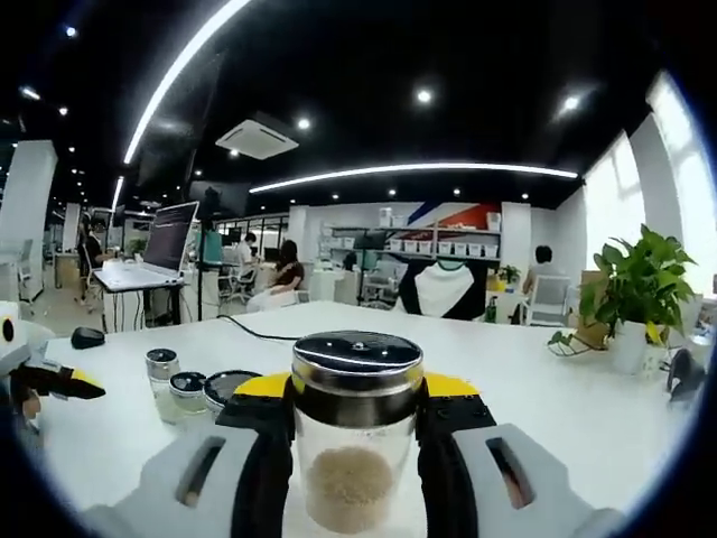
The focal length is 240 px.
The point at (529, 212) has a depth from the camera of 392cm.
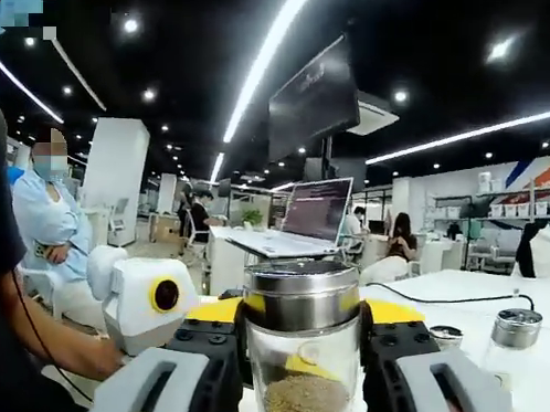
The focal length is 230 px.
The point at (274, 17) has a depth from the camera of 178cm.
